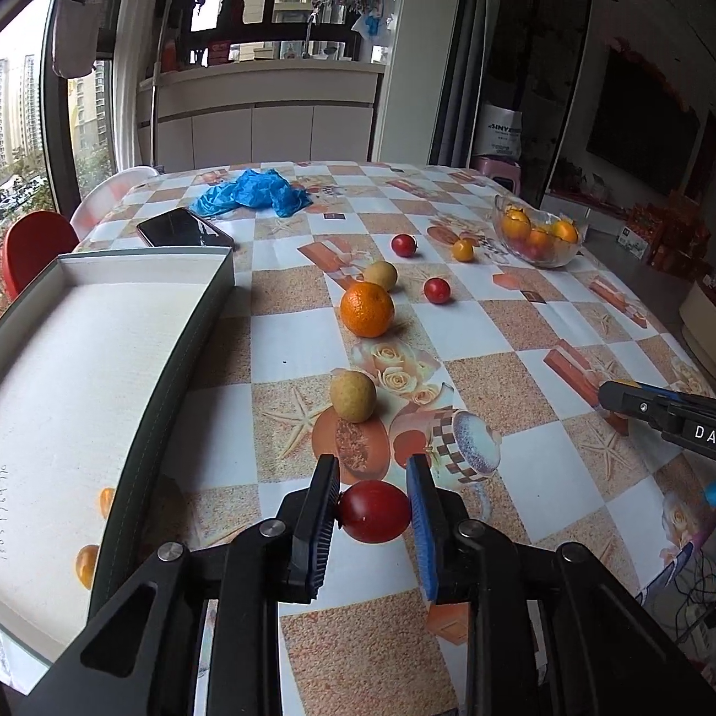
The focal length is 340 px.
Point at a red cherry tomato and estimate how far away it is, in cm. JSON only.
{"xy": [374, 510], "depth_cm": 10.0}
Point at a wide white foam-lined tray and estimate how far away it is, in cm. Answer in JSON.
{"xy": [89, 386], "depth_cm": 16.9}
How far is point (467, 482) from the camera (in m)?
0.17
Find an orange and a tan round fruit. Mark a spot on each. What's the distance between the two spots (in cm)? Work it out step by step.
Orange: at (368, 307), depth ≈ 21.6 cm
Tan round fruit: at (352, 391), depth ≈ 17.6 cm
Difference in the image plane ≈ 5.3 cm
Depth difference = 21.6 - 17.6 = 4.0 cm
Straight-line distance = √(difference in the image plane² + depth difference²) = √(5.3² + 4.0²) = 6.6 cm
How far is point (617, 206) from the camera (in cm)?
228.8
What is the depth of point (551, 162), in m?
1.81
